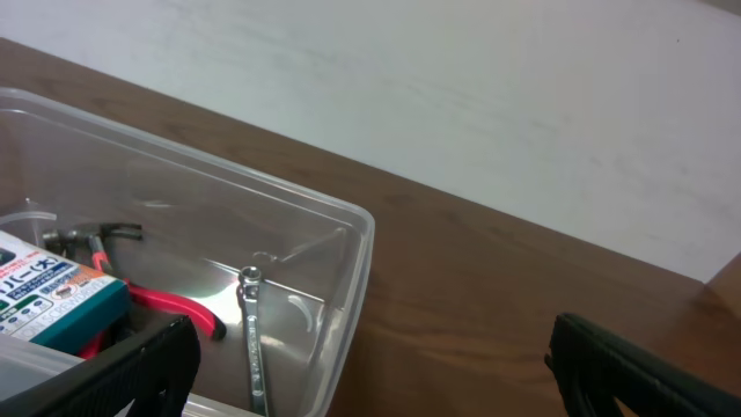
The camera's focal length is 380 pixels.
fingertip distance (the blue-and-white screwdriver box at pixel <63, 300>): 215 millimeters
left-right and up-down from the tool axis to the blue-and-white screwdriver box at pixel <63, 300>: left: 177 millimeters; down: 68 millimeters
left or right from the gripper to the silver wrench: left
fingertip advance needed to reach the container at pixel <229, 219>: 211 millimeters
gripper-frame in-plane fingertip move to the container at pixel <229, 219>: left: 117 millimeters; down: 70 millimeters
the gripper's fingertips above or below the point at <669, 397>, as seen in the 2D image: above
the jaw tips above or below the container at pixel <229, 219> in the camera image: below
